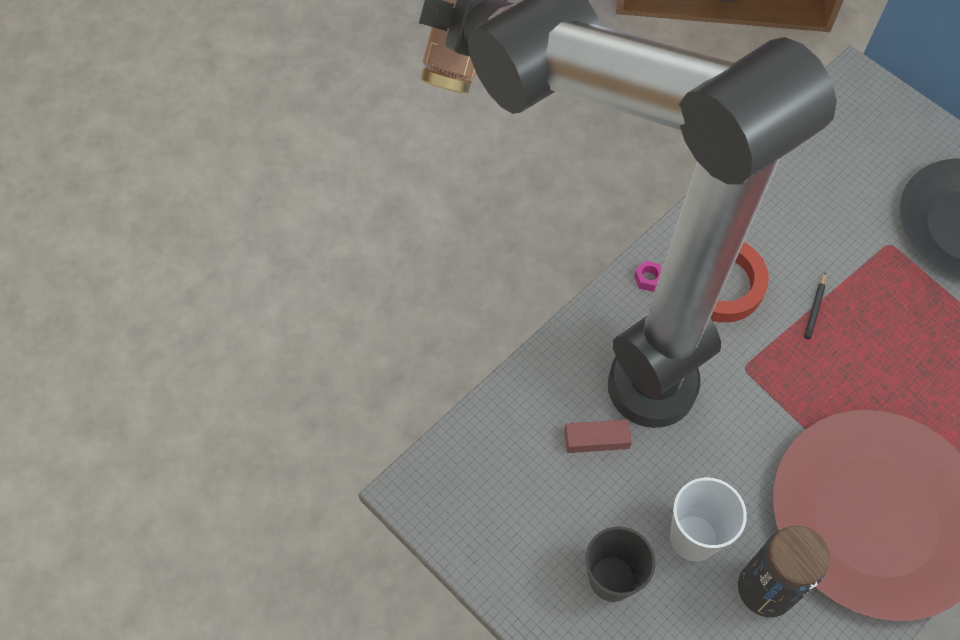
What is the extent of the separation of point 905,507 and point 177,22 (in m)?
2.088

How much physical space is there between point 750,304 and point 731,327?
37 millimetres

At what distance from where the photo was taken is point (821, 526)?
4.184 ft

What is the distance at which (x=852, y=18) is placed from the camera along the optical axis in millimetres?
2737

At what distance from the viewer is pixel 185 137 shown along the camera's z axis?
8.398ft

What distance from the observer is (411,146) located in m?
2.554

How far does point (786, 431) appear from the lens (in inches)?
52.47

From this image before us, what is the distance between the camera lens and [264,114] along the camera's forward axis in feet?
8.500

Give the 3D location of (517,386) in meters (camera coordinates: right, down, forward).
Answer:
(0.045, 0.080, 1.356)

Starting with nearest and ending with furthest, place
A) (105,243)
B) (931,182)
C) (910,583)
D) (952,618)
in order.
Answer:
(910,583) → (931,182) → (952,618) → (105,243)

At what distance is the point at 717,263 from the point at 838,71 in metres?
0.689

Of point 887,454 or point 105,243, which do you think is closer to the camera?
point 887,454

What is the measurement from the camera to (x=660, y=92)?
0.882m

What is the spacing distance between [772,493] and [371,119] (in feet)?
5.123

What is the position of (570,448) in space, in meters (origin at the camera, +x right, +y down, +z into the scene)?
(0.104, 0.148, 1.304)

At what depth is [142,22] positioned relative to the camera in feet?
8.895

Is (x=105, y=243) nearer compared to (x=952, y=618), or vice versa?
(x=952, y=618)

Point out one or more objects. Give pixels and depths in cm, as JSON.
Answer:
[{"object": "jar", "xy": [783, 571], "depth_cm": 110.9}]
